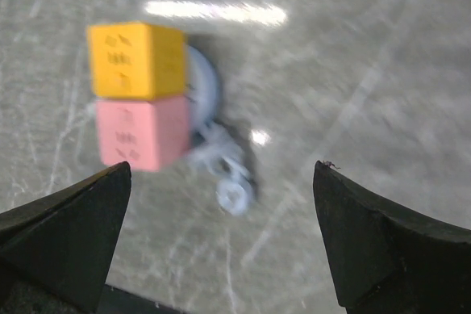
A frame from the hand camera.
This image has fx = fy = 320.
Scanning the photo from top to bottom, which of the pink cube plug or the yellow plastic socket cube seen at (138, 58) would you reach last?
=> The pink cube plug
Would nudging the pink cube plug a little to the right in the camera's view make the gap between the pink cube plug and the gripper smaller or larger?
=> Smaller
